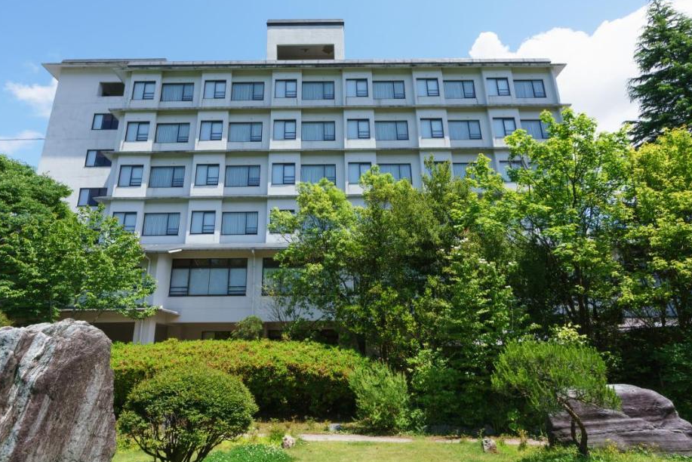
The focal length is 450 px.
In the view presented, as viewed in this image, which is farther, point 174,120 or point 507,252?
point 174,120

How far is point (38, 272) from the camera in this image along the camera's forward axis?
17859mm

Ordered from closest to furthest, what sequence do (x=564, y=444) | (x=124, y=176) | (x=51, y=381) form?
(x=51, y=381) < (x=564, y=444) < (x=124, y=176)

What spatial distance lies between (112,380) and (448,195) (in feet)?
44.5

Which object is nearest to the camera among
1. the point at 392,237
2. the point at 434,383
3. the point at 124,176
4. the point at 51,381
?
the point at 51,381

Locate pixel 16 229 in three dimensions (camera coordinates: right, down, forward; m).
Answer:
(-14.31, -0.07, 18.92)

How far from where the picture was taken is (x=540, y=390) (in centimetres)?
827

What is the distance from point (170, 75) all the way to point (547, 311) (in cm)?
2618

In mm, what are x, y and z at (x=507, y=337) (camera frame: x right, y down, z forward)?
(4898, 3209, 14185)

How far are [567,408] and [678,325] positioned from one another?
9.72 metres

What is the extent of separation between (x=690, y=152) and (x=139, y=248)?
73.4 feet

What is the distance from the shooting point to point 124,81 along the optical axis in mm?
30258

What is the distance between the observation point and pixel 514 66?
96.5 ft

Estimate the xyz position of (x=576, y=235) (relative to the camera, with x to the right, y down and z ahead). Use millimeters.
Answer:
(7589, 116, 15168)

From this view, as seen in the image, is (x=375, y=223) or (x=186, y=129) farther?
(x=186, y=129)

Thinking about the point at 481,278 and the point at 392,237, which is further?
the point at 392,237

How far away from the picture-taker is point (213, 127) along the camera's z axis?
27911 millimetres

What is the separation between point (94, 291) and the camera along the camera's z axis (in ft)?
62.4

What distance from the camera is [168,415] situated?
739cm

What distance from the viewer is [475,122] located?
28944 mm

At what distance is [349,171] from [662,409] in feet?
65.7

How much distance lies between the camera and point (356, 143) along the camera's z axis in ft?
91.8

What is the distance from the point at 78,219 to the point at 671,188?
80.0 feet
